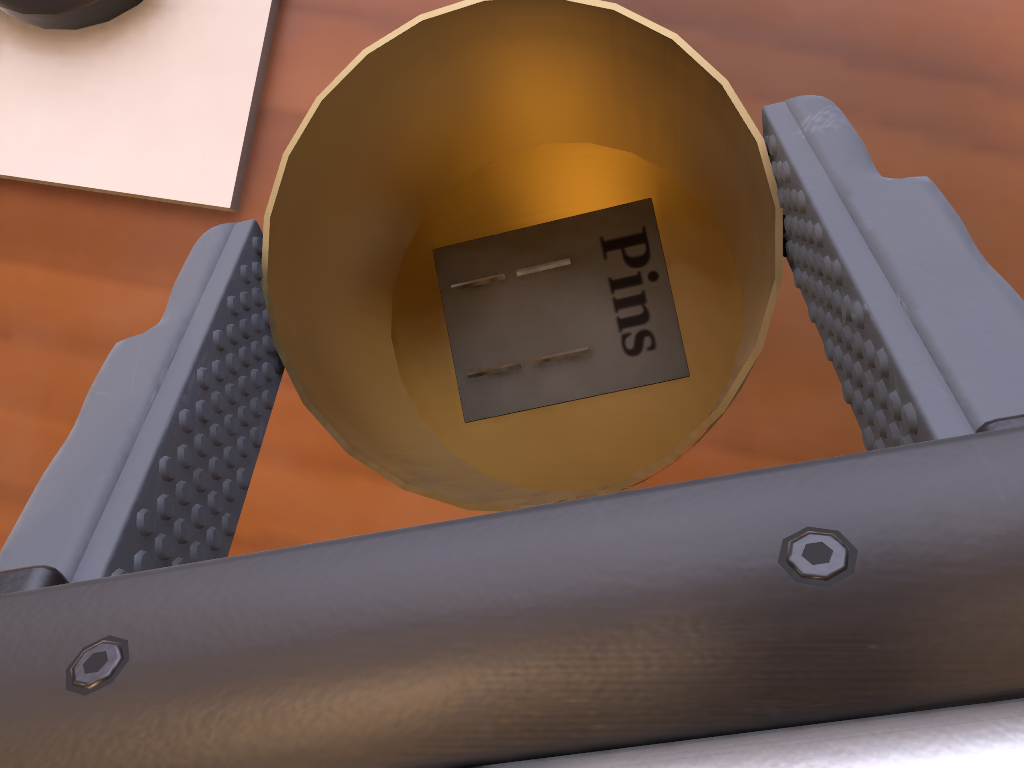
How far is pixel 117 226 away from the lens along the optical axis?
0.29m

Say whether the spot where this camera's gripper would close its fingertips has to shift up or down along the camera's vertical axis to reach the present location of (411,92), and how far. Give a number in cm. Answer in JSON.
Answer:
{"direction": "up", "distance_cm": 2.5}

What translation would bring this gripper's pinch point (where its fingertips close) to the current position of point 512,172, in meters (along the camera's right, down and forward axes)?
(0.000, -0.021, 0.059)

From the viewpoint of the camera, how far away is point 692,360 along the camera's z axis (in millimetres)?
199

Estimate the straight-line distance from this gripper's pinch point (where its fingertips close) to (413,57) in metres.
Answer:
0.03

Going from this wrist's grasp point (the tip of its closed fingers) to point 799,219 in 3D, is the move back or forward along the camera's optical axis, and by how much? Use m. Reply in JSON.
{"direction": "back", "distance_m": 0.026}

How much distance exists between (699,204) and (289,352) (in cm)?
10.0

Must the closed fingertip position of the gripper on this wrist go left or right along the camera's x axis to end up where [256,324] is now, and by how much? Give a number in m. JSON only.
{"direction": "left", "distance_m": 0.039}

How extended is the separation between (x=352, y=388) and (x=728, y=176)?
7.7 centimetres

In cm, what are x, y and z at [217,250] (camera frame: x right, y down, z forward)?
(-4.5, -2.0, 14.2)

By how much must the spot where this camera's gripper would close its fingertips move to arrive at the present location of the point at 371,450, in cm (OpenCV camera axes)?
(-2.3, 3.8, 0.0)

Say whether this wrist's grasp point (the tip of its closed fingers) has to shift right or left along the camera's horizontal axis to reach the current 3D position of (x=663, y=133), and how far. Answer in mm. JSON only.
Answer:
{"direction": "right", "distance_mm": 29}

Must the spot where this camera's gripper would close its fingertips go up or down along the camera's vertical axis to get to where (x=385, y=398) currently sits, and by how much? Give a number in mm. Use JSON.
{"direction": "down", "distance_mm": 30}

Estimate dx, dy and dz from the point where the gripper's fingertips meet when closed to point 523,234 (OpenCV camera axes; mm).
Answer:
(2, -6, 57)

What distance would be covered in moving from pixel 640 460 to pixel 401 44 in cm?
9.8

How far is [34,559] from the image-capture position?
0.316ft

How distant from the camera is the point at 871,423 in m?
0.10

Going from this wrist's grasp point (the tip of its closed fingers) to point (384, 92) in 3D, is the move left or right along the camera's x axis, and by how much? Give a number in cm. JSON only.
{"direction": "left", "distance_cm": 2.2}

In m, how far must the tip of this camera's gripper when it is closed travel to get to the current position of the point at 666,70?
0.04

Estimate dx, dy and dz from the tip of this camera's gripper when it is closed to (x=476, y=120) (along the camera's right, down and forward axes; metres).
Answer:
(-0.007, -0.026, 0.037)
